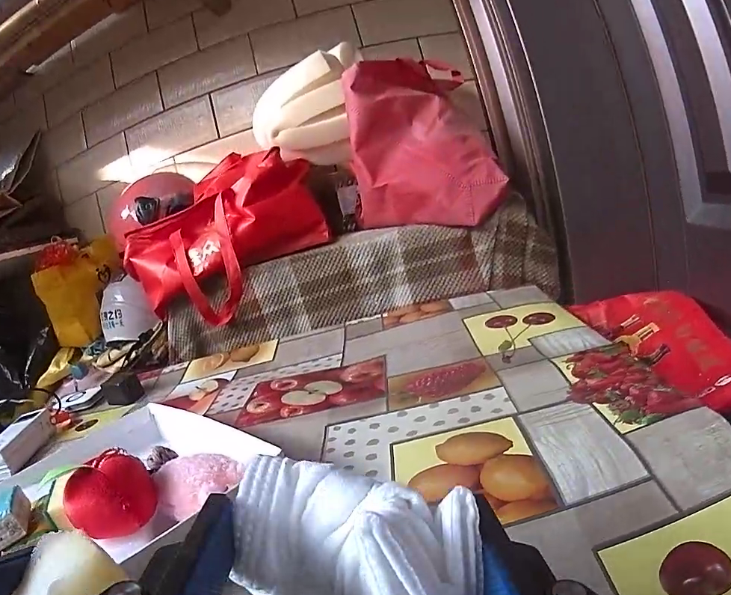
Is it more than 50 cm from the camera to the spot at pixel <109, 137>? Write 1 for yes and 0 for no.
1
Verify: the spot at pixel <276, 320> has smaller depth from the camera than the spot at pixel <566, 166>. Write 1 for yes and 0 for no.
0
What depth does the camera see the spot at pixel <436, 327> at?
The image puts the spot at pixel <436, 327> at a depth of 58.4 cm.
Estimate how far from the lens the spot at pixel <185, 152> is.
Relative to the camera, the spot at pixel <185, 152> sits at a depth of 112.6 cm.
